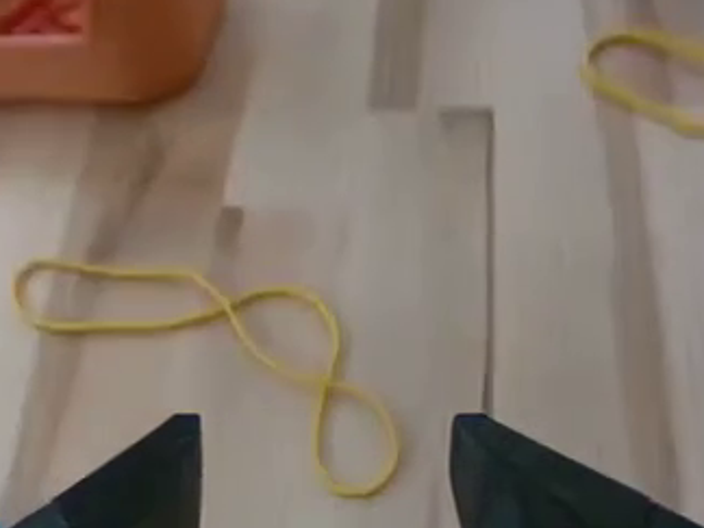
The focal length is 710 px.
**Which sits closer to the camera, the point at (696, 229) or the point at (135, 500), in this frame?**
the point at (135, 500)

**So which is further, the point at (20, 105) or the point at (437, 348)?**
the point at (20, 105)

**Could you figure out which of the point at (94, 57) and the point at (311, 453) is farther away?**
the point at (94, 57)

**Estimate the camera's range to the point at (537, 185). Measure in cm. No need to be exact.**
about 23 cm

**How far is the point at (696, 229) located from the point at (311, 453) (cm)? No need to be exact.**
about 13 cm

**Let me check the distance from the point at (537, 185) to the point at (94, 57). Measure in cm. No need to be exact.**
about 15 cm

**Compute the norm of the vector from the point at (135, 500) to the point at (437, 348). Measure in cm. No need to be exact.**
about 14 cm

